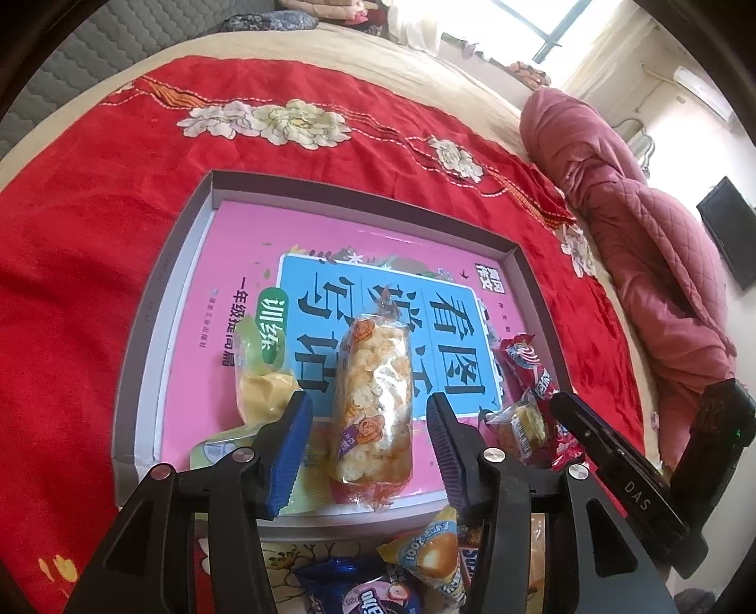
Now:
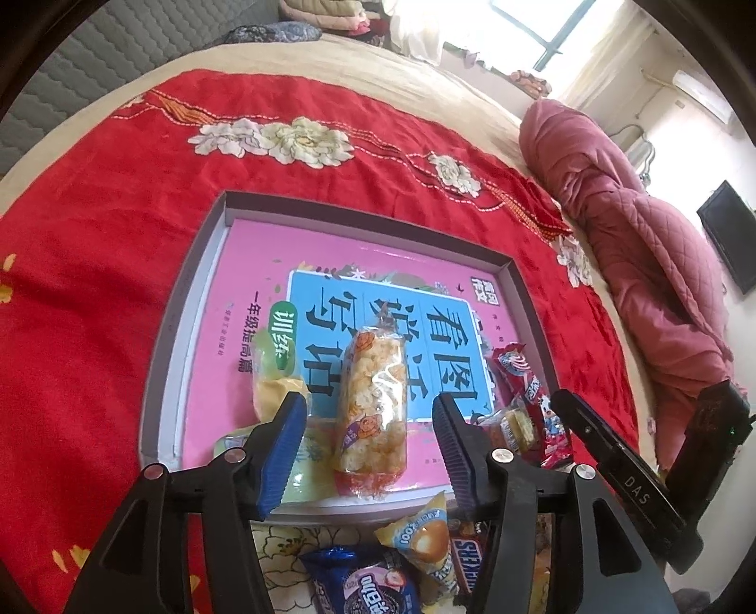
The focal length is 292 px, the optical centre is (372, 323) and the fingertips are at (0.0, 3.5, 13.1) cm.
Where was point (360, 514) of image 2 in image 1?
[360, 524]
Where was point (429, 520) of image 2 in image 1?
[437, 533]
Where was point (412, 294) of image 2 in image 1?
[413, 280]
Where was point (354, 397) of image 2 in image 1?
[351, 395]
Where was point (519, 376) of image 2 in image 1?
[529, 369]
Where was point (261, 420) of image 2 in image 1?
[247, 420]
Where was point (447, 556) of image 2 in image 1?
[456, 569]
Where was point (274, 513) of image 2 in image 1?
[267, 525]
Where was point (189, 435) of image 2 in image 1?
[168, 437]
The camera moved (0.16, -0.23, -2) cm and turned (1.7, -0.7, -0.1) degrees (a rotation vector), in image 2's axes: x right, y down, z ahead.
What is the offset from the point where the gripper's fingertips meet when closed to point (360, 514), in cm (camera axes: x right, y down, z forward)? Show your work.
Same point in image 1: (360, 524)
Lens distortion: too large to triangulate
Depth by eye ~ 13.1 cm
Right of the camera ~ -0.6 cm
Down from the camera ~ 10.1 cm
From the fingertips = (right, down, depth) - fingertips = (-0.6, 10.1, 13.1) - (0.0, 3.5, 13.1) = (-0.6, 6.6, 0.0) cm
Between the fingers? no
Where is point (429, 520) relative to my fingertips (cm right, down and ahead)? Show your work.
Same point in image 1: (437, 533)
Lens distortion: too large to triangulate
Depth by eye ~ 11.9 cm
Right of the camera ~ 2.8 cm
Down from the camera ~ 9.8 cm
From the fingertips = (right, down, depth) - fingertips = (2.8, 9.8, 11.9) - (0.0, 3.5, 13.1) = (2.8, 6.3, -1.2) cm
Between the fingers? no
